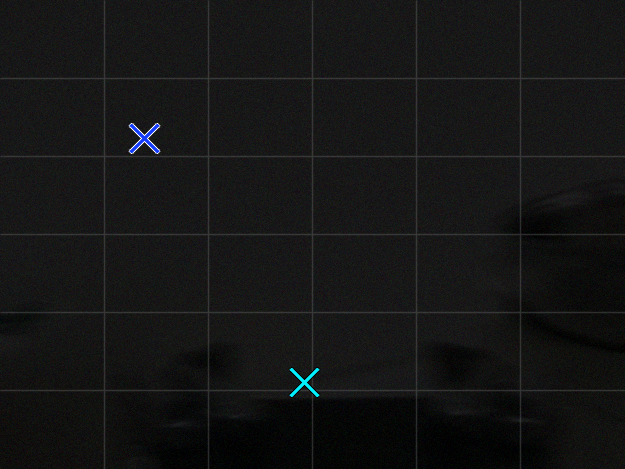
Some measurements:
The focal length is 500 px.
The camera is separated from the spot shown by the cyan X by 73 centimeters.
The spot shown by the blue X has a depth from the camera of 65 centimeters.
